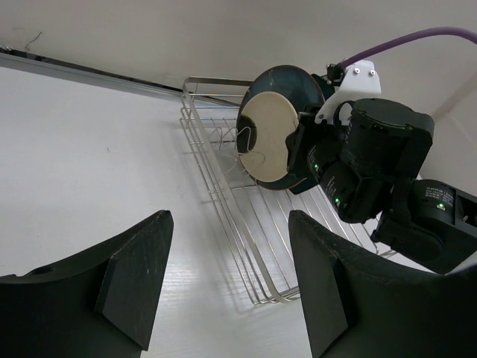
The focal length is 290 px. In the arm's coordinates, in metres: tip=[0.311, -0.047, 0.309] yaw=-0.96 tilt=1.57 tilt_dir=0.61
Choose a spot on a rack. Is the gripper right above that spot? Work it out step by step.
Rack: at (253, 224)
Where the gripper would land: (143, 333)
Gap right in the picture ≈ 0.156 m
Gap up in the picture ≈ 0.193 m
Picture right, in the arm's axes = (cos(yaw), sin(yaw)) = (cos(-0.96), sin(-0.96)) = (0.574, -0.819)
Picture up, in the arm's axes = (-sin(yaw), cos(yaw)) = (0.819, 0.574)
Move = gap right × picture right + gap up × picture up = 0.156 × (0.574, -0.819) + 0.193 × (0.819, 0.574) = (0.248, -0.017) m
New position = tip + move = (0.311, -0.047) + (0.248, -0.017) = (0.559, -0.064) m
Distance to move = √(0.248² + (-0.017)²) = 0.249 m
Lined up (within 0.02 m)? 0.249 ≥ 0.02, so no
